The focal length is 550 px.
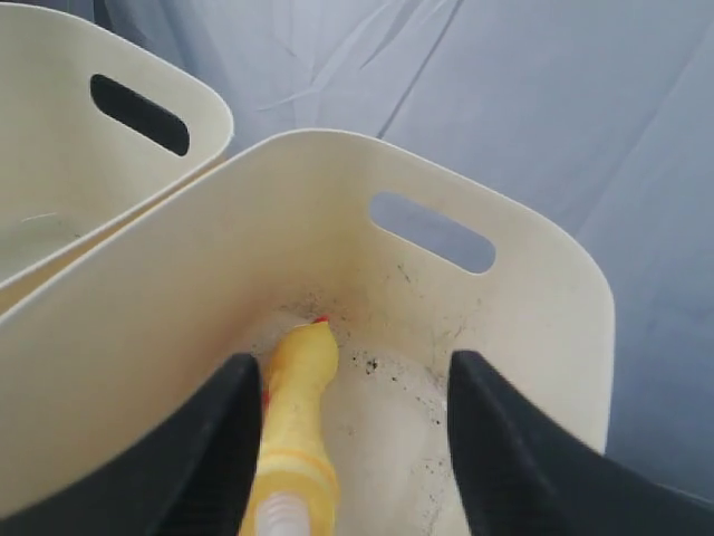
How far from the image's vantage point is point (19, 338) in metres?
0.165

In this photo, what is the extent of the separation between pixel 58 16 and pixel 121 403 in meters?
0.219

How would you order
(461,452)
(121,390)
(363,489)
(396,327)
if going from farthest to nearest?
(396,327)
(363,489)
(121,390)
(461,452)

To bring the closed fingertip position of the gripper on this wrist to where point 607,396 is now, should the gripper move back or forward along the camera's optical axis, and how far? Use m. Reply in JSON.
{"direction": "forward", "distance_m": 0.077}

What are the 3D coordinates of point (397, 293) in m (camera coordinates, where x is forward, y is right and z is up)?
(0.335, 0.026, -0.030)

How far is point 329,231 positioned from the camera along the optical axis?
1.053 ft

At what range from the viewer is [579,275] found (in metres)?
0.252

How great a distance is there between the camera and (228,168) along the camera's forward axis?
0.791 ft

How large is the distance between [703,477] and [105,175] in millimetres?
510

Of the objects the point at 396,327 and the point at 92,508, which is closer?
the point at 92,508

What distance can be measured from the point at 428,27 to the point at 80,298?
313 millimetres

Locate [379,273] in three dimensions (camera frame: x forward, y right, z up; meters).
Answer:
(0.333, 0.015, -0.017)

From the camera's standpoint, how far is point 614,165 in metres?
0.377

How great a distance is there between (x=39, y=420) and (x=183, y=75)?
0.602 feet

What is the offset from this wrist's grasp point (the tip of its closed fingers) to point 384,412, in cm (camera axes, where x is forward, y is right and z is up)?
(21.3, 1.6, -6.8)

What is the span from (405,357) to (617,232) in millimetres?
181

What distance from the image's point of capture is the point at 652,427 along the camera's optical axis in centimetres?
45.5

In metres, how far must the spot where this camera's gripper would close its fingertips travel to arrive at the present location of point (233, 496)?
0.035

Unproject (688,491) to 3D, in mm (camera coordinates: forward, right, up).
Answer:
(470, 283, -210)

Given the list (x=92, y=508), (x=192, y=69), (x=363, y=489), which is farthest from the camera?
(x=192, y=69)

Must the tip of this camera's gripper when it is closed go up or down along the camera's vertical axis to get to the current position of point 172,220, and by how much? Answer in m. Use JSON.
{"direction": "up", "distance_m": 0.043}

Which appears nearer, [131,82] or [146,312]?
[146,312]

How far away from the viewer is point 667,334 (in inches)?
16.26

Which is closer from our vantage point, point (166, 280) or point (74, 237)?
point (166, 280)

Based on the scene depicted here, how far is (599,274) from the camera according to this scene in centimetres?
24.7

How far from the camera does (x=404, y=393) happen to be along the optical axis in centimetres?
34.6

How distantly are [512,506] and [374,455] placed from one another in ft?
0.812
